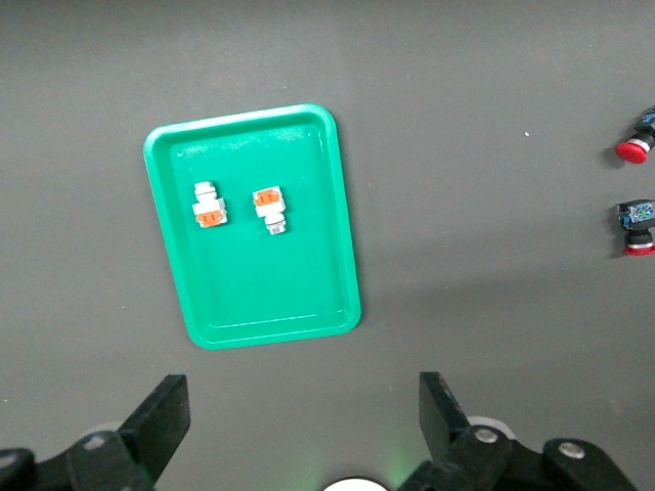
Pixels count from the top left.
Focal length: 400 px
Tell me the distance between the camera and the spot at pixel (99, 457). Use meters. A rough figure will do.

0.10 m.

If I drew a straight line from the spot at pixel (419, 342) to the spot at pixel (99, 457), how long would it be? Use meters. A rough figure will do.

0.57 m.

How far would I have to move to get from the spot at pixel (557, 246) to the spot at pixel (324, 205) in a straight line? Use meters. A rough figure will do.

0.35 m.

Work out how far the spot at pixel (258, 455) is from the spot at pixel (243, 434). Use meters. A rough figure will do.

0.05 m.

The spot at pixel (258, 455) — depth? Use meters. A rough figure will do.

0.68 m.

